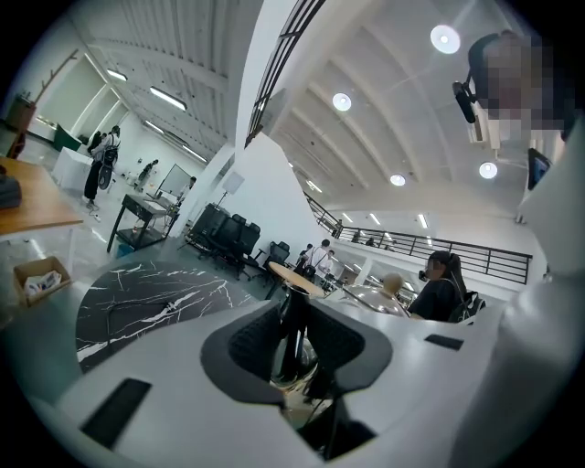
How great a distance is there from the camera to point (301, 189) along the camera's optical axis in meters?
4.485

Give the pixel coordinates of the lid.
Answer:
[369, 297]

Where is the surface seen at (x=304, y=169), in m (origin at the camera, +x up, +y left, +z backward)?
(4.039, -0.752, -8.141)

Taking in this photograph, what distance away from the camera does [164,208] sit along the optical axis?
1799 millimetres

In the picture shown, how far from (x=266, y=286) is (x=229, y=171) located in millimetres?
3200

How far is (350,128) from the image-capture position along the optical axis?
13.877 feet

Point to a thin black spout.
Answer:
(292, 328)

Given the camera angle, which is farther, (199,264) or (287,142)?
(287,142)

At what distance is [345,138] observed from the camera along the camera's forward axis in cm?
491.9

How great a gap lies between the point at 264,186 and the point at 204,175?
1.765 m

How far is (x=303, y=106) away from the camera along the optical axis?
4420 millimetres

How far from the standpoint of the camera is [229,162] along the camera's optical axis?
3538 mm

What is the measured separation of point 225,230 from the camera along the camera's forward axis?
2.887 m

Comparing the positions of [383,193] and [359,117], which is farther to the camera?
[383,193]

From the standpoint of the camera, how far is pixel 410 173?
433.1 cm

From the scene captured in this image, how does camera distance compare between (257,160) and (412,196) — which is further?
(412,196)

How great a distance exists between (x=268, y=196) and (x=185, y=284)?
3763 mm

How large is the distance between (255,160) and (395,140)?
4891 mm

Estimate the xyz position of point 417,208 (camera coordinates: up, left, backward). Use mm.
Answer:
(1009, -4922, -4350)
